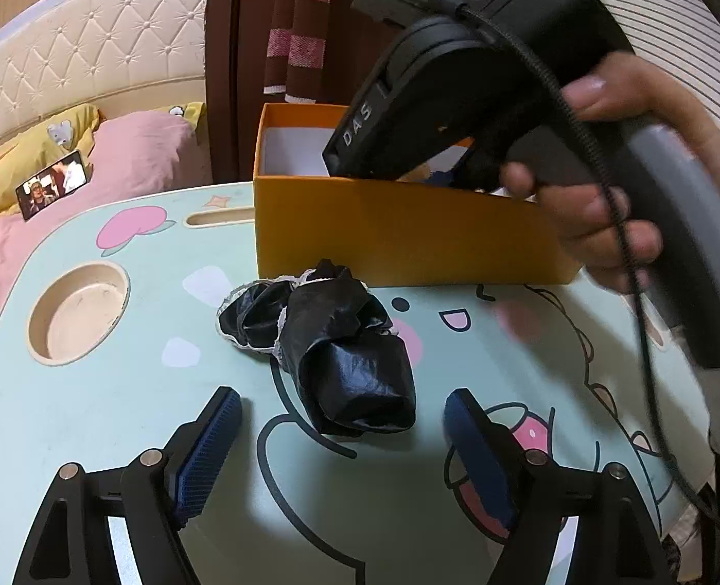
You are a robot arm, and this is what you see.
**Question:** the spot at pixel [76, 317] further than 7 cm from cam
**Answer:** yes

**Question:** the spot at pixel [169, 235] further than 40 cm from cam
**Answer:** no

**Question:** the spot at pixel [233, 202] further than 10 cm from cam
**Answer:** yes

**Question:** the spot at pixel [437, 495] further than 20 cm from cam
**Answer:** no

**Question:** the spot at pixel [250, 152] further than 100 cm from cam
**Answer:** no

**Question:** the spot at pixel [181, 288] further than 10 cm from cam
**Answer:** yes

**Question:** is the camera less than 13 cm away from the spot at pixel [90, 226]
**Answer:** no

